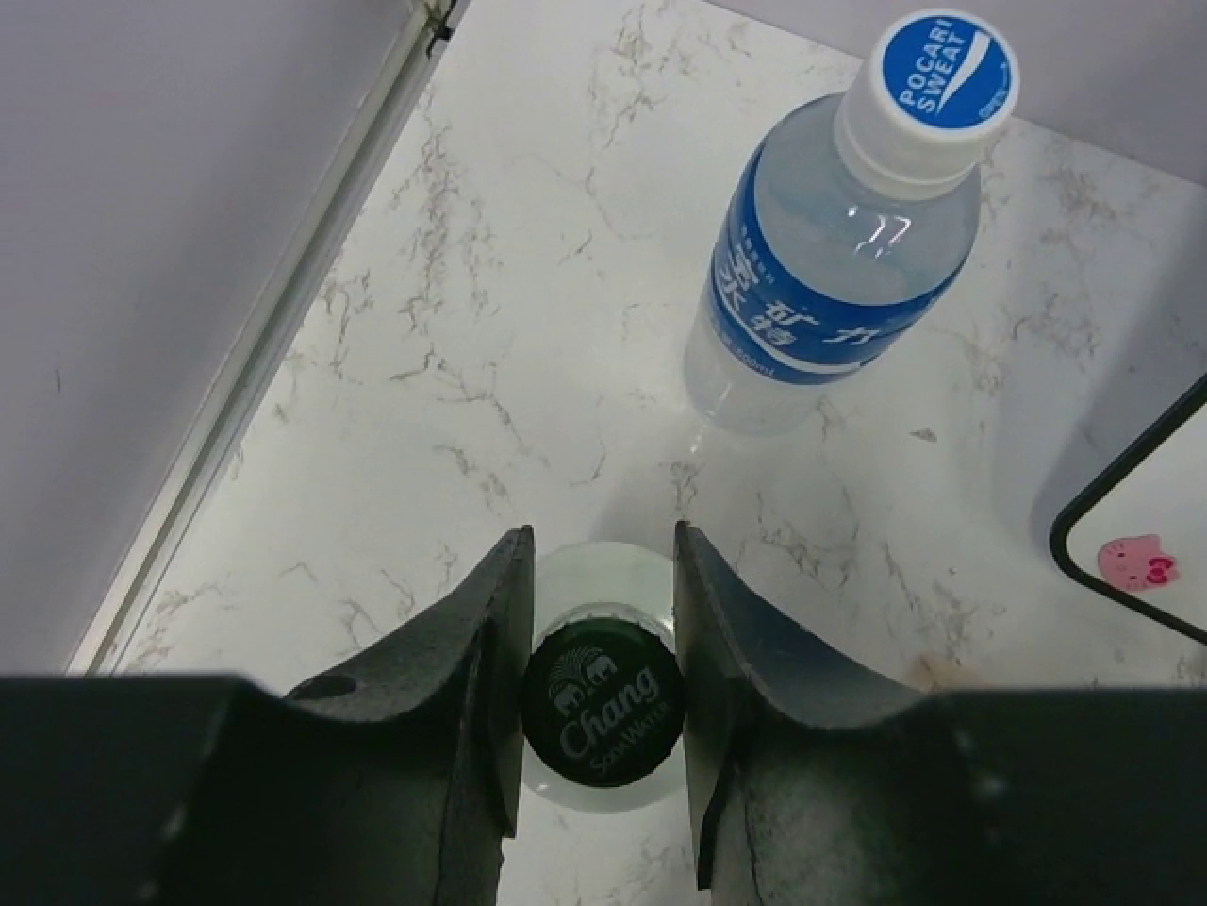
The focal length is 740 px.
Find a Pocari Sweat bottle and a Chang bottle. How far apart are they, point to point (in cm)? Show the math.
Pocari Sweat bottle: pixel (849, 265), depth ≈ 17.6 cm
Chang bottle: pixel (604, 703), depth ≈ 10.8 cm
Gap in the image plane ≈ 10.0 cm
Depth gap = 17.6 - 10.8 = 6.8 cm
Total distance = sqrt(gap in the image plane^2 + depth gap^2) = sqrt(10.0^2 + 6.8^2) = 12.1 cm
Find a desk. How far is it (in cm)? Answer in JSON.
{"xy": [470, 342], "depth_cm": 34.8}
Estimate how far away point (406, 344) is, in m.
0.348
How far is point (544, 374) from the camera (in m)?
0.345
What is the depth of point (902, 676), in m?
0.320
